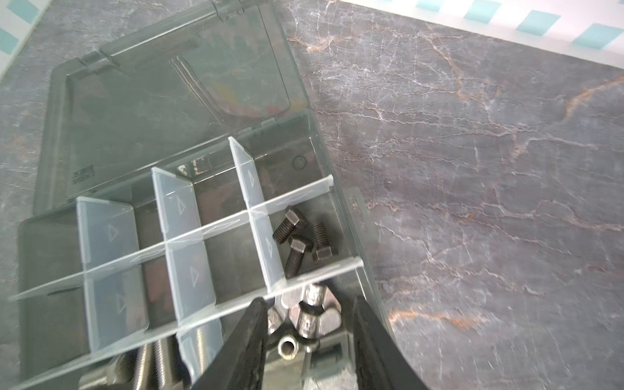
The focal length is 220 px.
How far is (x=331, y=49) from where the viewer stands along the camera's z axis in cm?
26.1

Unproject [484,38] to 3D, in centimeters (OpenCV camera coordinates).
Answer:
(19.2, -16.3, 24.4)

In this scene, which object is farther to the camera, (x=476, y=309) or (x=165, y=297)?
(x=165, y=297)

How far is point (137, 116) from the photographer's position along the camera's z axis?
274 millimetres

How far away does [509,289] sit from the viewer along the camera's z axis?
205 mm

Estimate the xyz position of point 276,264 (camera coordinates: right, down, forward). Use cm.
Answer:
(-3.2, 5.7, 20.1)

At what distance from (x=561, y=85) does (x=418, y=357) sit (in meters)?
0.29

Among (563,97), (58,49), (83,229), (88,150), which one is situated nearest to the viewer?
(83,229)

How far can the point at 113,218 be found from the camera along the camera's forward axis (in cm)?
22.3

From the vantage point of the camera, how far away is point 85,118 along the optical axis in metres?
0.28

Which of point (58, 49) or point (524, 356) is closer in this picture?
point (524, 356)

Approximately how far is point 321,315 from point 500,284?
163 mm

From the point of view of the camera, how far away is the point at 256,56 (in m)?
0.27

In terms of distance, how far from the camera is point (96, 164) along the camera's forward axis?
0.822ft

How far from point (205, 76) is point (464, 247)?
0.34 m

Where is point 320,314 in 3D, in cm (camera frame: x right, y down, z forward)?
(0.8, 9.8, 20.1)

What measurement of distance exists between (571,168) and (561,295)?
0.11 metres

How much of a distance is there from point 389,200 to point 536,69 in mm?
204

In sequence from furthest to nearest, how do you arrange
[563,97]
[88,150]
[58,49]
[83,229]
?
[58,49] → [88,150] → [563,97] → [83,229]

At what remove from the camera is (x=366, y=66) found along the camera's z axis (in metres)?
0.25

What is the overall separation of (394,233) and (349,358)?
0.11 metres

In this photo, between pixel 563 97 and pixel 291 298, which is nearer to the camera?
pixel 291 298

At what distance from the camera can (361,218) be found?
22.5cm
